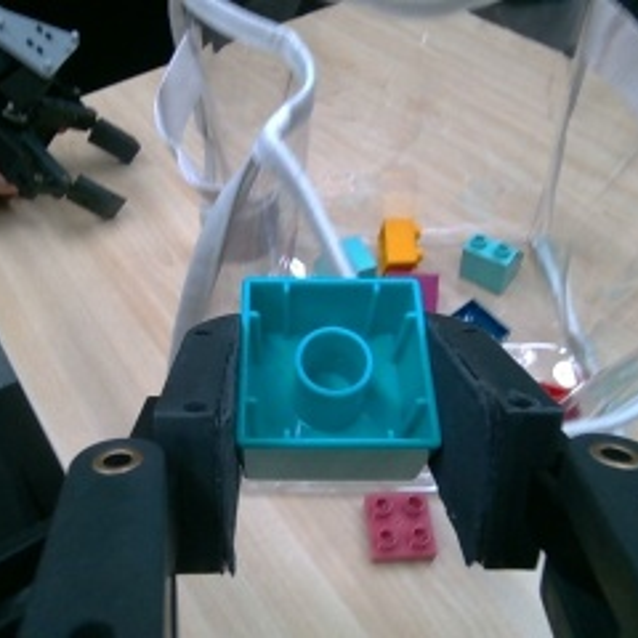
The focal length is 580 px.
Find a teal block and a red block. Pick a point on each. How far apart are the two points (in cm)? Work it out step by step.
Teal block: at (490, 259), depth ≈ 37.2 cm
Red block: at (397, 511), depth ≈ 28.8 cm
Gap in the image plane ≈ 15.5 cm
Depth gap = 37.2 - 28.8 = 8.4 cm
Total distance = √(gap in the image plane² + depth gap²) = √(15.5² + 8.4²) = 17.6 cm
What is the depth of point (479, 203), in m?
0.421
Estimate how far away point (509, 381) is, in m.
0.078
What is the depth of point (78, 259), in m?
0.429
